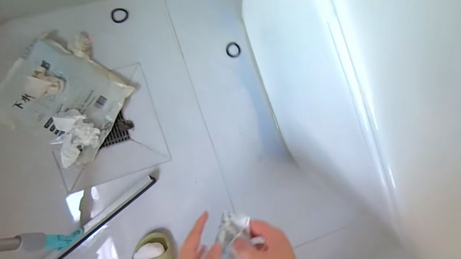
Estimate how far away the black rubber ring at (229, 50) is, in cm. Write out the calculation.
Endpoints: (233, 41), (233, 58)
Real span ≈ 4.4 cm
Span in the image = 58 - 41 = 17 px
Focal length ≈ 240 px
Depth = focal length * real span / span in the image = 240 * 4.4 / 17 = 62.1 cm
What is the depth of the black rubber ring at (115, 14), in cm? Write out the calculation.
Endpoints: (110, 15), (128, 15)
Real span ≈ 4.7 cm
Span in the image = 128 - 110 = 18 px
Depth = focal length * real span / span in the image = 240 * 4.7 / 18 = 62.7 cm
